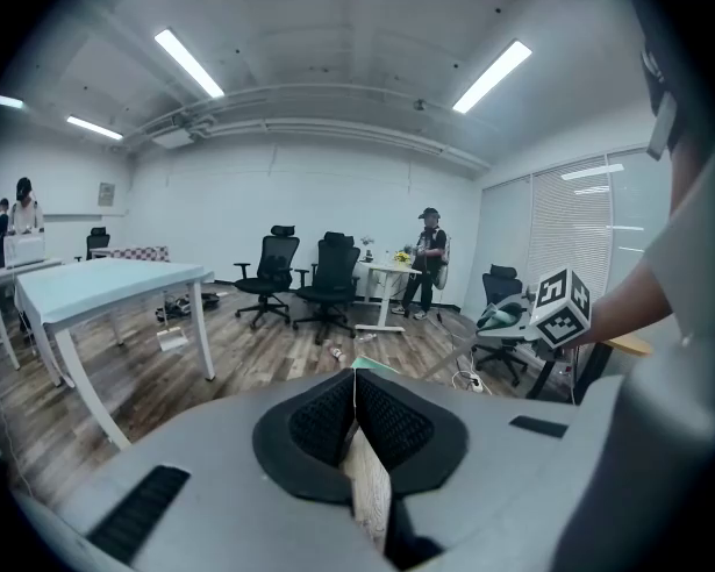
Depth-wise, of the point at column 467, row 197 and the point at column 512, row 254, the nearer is the point at column 512, row 254.
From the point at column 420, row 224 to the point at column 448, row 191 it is 0.92 meters.
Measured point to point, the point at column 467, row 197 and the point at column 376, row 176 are 1.86 meters apart.
